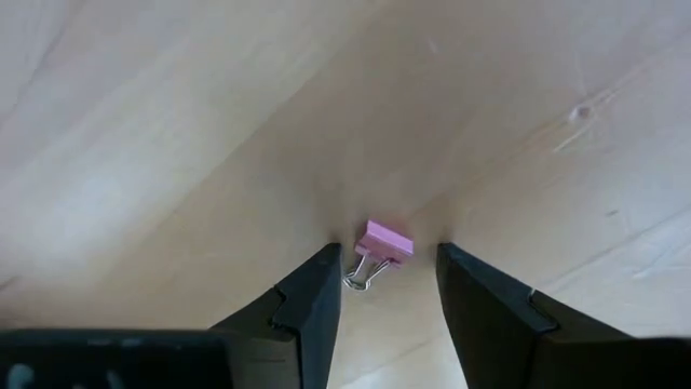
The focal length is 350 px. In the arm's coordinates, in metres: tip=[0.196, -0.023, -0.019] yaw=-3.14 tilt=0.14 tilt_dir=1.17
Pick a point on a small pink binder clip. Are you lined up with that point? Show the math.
Small pink binder clip: pixel (384, 243)
Going straight down, the gripper lands at: (381, 259)
Error right in the image ≈ 0.000 m
Error up in the image ≈ 0.008 m
Image right, in the arm's axes = (cos(yaw), sin(yaw)) = (cos(-3.14), sin(-3.14)) = (-1.000, -0.002)
Image up, in the arm's axes = (-sin(yaw), cos(yaw)) = (0.002, -1.000)
Move = error right × image right + error up × image up = 0.000 × (-1.000, -0.002) + 0.008 × (0.002, -1.000) = (0.000, -0.008) m
Target = tip + move = (0.196, -0.023) + (0.000, -0.008) = (0.196, -0.031) m
Distance to move = √(0.000² + (-0.008)²) = 0.008 m
Lined up (within 0.02 m)? 0.008 < 0.02, so yes
